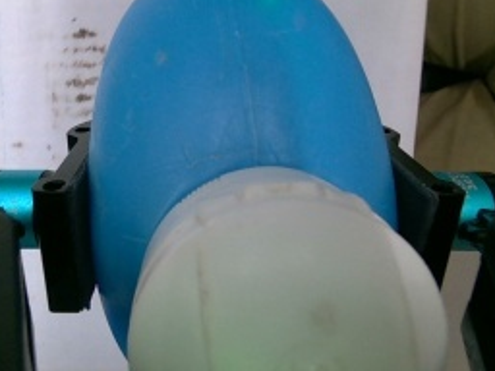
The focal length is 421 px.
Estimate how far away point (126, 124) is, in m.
0.08
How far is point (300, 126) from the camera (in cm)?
7.8
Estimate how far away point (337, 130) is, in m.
0.08
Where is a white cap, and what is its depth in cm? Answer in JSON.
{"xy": [285, 279], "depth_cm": 5.5}
